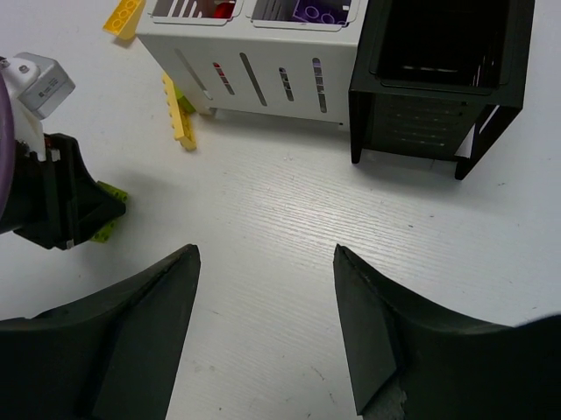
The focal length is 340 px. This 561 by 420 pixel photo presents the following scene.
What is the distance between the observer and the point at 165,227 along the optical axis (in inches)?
15.05

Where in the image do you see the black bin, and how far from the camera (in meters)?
(421,122), 0.269 meters

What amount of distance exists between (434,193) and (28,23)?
2.055 ft

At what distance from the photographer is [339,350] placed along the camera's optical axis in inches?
12.31

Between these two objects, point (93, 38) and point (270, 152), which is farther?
point (93, 38)

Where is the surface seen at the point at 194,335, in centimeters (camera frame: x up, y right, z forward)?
(-12.2, -8.7, 34.5)

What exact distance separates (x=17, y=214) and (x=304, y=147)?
262mm

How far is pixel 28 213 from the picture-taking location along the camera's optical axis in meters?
0.266

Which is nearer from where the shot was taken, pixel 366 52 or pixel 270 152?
pixel 366 52

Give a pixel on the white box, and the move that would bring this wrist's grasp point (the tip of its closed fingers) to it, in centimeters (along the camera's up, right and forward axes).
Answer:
(264, 79), offset (13.9, -0.9, 15.8)

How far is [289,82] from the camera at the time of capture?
0.302m

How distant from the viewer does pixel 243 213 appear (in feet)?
1.202

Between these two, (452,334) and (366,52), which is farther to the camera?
(366,52)

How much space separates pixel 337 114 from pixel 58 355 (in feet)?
1.041

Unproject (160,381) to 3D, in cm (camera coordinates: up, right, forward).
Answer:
(-5.1, -3.7, 10.5)

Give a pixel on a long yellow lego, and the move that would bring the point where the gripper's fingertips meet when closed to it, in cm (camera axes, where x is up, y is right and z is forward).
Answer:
[177,113], offset (12.9, -10.8, 23.0)

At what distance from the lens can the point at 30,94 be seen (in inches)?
9.31

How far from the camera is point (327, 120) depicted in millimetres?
351

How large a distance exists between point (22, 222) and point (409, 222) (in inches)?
13.12

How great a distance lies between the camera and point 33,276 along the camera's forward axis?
40.3cm
